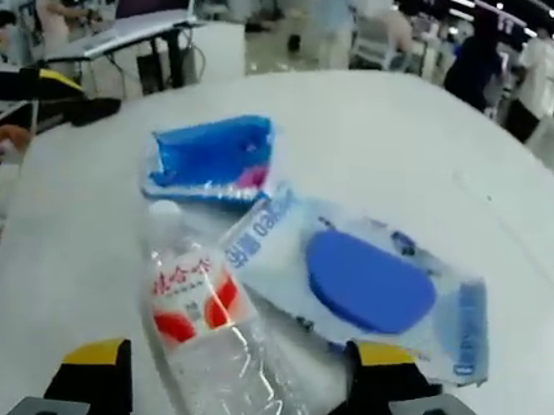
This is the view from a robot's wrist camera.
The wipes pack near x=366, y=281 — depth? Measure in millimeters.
Around 183 millimeters.
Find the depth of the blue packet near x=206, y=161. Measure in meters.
Looks like 0.265 meters.
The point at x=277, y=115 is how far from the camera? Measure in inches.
The point at x=277, y=115 sits about 16.1 inches away.
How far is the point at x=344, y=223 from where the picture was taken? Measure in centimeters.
Maybe 23.6 centimeters.
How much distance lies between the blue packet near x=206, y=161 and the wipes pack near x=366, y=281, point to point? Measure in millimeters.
Looks like 187 millimeters.
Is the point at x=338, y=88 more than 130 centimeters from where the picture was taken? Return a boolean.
False
